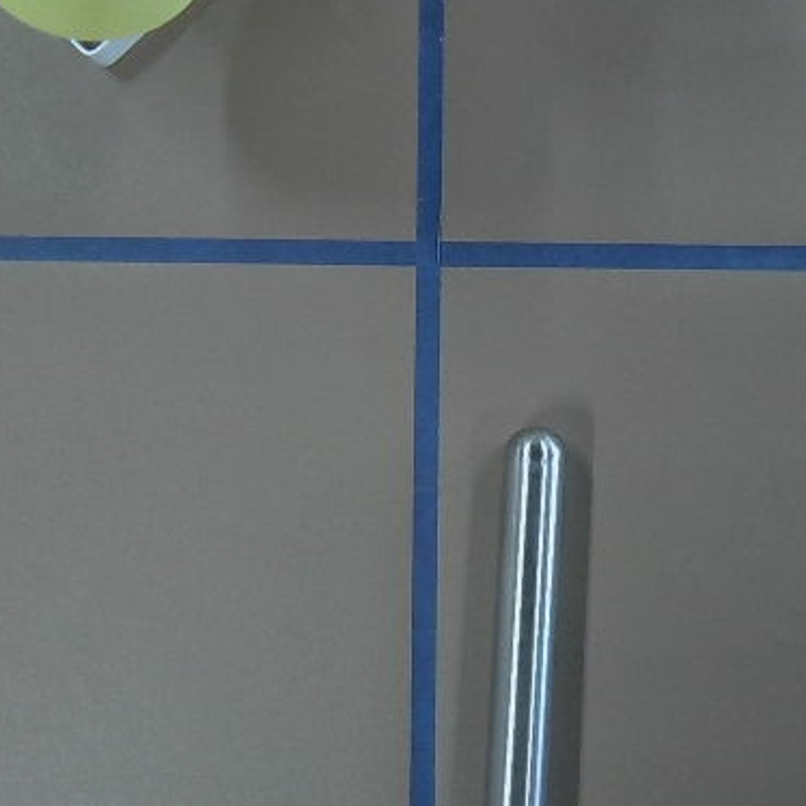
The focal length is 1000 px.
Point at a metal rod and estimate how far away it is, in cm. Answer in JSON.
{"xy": [516, 783], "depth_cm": 37.6}
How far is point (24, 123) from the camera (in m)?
0.393
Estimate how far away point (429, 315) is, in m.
0.392
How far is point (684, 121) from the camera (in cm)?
38.9
